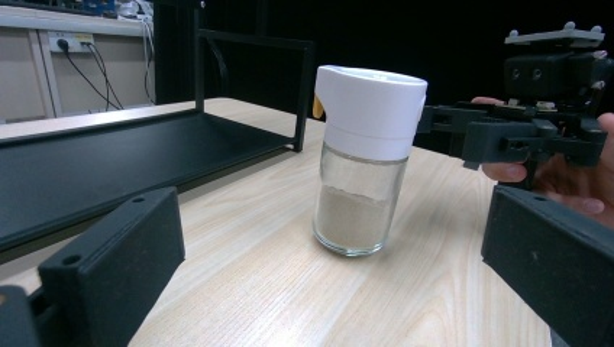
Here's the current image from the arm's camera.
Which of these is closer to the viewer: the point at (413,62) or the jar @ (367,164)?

The jar @ (367,164) is closest.

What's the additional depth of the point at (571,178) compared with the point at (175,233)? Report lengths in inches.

Close to 6.5 in.

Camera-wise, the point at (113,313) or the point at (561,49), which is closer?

The point at (113,313) is nearer the lens.

